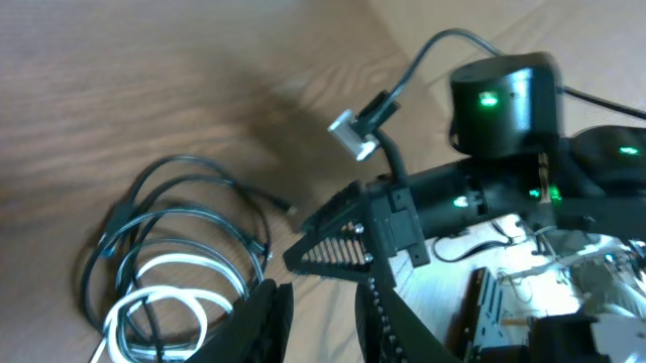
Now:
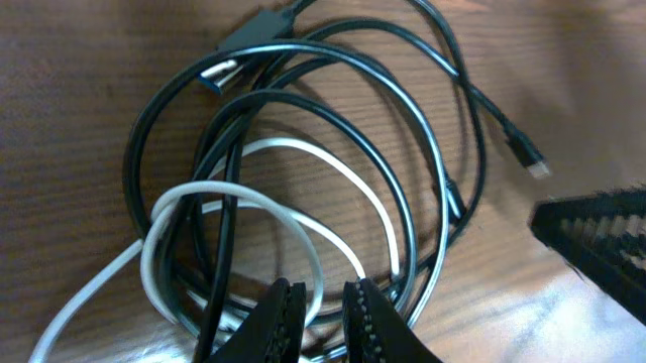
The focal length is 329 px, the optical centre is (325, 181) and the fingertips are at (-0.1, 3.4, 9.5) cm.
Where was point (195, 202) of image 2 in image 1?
[124, 309]
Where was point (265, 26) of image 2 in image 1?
[123, 212]
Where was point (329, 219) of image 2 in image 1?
[196, 285]
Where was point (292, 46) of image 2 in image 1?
[141, 217]
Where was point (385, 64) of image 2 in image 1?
[191, 199]
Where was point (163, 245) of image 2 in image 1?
[117, 338]
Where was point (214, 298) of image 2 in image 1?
[158, 350]
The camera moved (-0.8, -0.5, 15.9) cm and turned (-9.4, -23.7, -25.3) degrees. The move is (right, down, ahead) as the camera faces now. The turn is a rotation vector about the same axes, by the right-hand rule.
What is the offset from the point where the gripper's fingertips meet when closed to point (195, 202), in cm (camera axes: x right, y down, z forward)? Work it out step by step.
Same point in image 1: (124, 309)
Lens distortion: small
With the camera's turn undone = (124, 309) rotated by (9.4, 23.7, 25.3) degrees = (263, 184)
Disparity in x = 263 - 195 = 68 px
Pixels from centre = 263 - 325 = -62 px
Depth = (focal length * move right - pixels from centre * move ahead) / disparity = (329 * (-0.8) - (-62) * 15.9) / 68 = (-263.2 - (-985.8)) / 68 = 722.6 / 68 = 10.6 cm
Right of the camera = (x - centre x) * depth / focal length = (195 - 325) * 10.6 / 329 = -4.2 cm
Down from the camera = (y - centre y) * depth / focal length = (202 - 181) * 10.6 / 329 = 0.7 cm
From the fingertips = (right, down, depth) - fingertips = (-4.2, 0.7, 10.6) - (-0.1, 3.4, 9.5) = (-4.1, -2.7, 1.1) cm
Between the fingers? no
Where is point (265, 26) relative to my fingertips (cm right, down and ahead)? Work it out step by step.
Same point in image 1: (123, 212)
Lens distortion: small
With the camera's turn undone = (123, 212) rotated by (9.4, 23.7, 25.3) degrees = (291, 108)
Disparity in y = 108 - 26 = 82 px
Pixels from centre = 108 - 181 = -73 px
Depth = (focal length * move down - pixels from centre * move ahead) / disparity = (329 * (-0.5) - (-73) * 15.9) / 82 = (-164.5 - (-1160.7)) / 82 = 996.2 / 82 = 12.1 cm
Right of the camera = (x - centre x) * depth / focal length = (265 - 325) * 12.1 / 329 = -2.2 cm
Down from the camera = (y - centre y) * depth / focal length = (26 - 181) * 12.1 / 329 = -5.7 cm
From the fingertips = (right, down, depth) - fingertips = (-2.2, -5.7, 12.1) - (-0.1, 3.4, 9.5) = (-2.1, -9.1, 2.6) cm
Between the fingers? no
